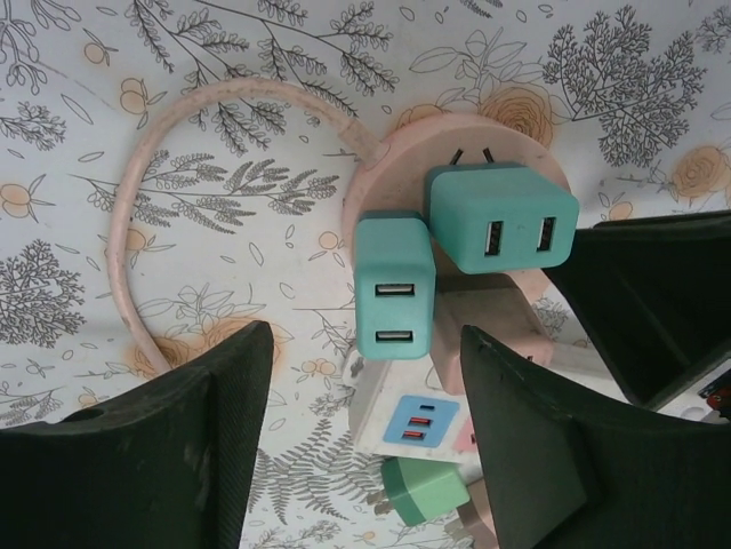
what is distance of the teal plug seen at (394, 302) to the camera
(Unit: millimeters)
Approx. 145 mm.

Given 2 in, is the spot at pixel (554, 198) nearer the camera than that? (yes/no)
No.

